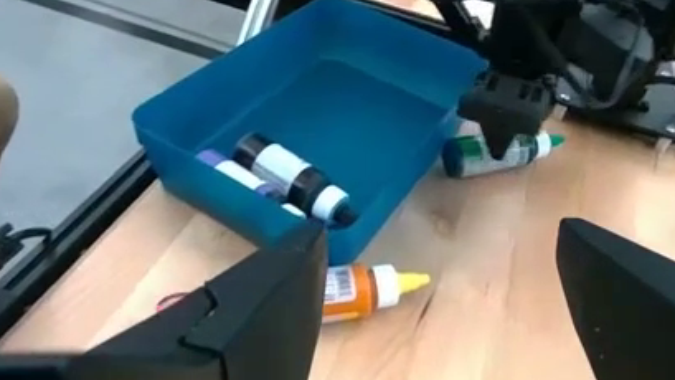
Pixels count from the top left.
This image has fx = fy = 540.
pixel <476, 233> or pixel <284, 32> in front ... Pixel <476, 233>
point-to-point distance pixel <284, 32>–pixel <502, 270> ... 28.9 centimeters
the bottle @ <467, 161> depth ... 44.0 centimeters
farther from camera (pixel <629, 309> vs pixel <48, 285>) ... Pixel <48, 285>
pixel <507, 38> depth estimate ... 35.7 centimeters
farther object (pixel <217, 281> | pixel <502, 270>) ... Pixel <502, 270>
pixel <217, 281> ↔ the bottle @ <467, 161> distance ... 38.5 centimeters
